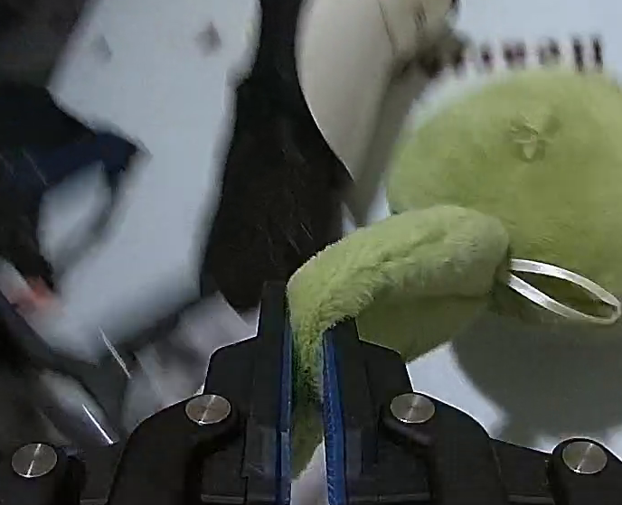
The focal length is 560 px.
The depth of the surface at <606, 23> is 0.337 meters.
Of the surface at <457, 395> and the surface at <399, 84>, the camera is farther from the surface at <399, 84>.
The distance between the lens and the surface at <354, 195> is 0.406 meters.
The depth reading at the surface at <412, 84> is 0.412 meters.
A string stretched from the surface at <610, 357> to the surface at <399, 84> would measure 0.258 meters.
